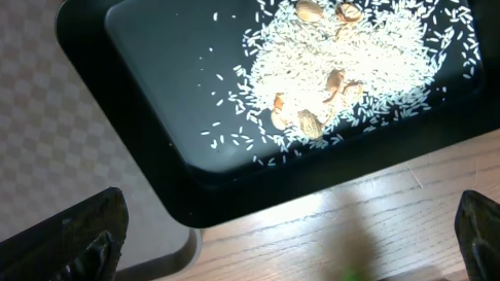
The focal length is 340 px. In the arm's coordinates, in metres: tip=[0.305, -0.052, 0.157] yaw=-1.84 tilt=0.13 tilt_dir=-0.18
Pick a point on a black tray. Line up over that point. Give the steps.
Black tray: at (138, 30)
Spot straight below the gripper: (290, 79)
Error right in the image: about -0.112 m
Error up in the image: about 0.035 m
Image right, in the arm's axes = (cos(yaw), sin(yaw)) = (cos(-1.84), sin(-1.84)) = (-0.266, -0.964)
Image up, in the arm's axes = (-sin(yaw), cos(yaw)) = (0.964, -0.266)
Move = error right * image right + error up * image up = -0.112 * (-0.266, -0.964) + 0.035 * (0.964, -0.266) = (0.064, 0.099) m
Target = tip + move = (0.305, -0.052) + (0.064, 0.099) = (0.369, 0.047) m
Distance to move = sqrt(0.064^2 + 0.099^2) = 0.118 m
Lined up before the move (within 0.02 m)? 0.118 >= 0.02, so no
